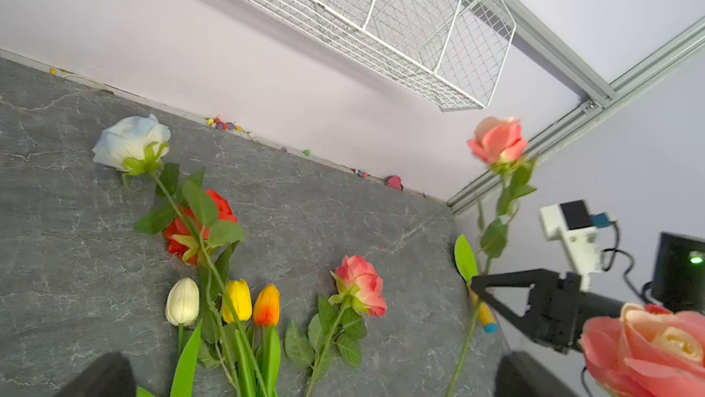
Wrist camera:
<question>If a banner gradually covered the image from the top down, which of the pinkish-red bloom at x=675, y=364 or the red rose at x=180, y=241 would be hidden first?</question>
<answer>the red rose</answer>
<question>With x set to the red rose at x=180, y=241's center column, would img[:, x:] contain the pinkish-red bloom's center?</question>
<answer>yes</answer>
<question>Assuming they are the same real size, which would fill more of this camera's frame, the red rose at x=180, y=241 or the pinkish-red bloom?</question>
<answer>the pinkish-red bloom</answer>
<question>Raising the minimum range of a depth filter until one of the pinkish-red bloom or the red rose at x=180, y=241 is dropped, which goes first?</question>
<answer>the pinkish-red bloom</answer>
<question>If paint floods the photo upward from the bottom, does the pinkish-red bloom stay clear of it longer than the red rose at x=180, y=241?</question>
<answer>no</answer>
<question>If the arm must stay on the far side of the pinkish-red bloom from the red rose at x=180, y=241, which side of the pinkish-red bloom should it be on, right or left?</question>
<answer>right</answer>
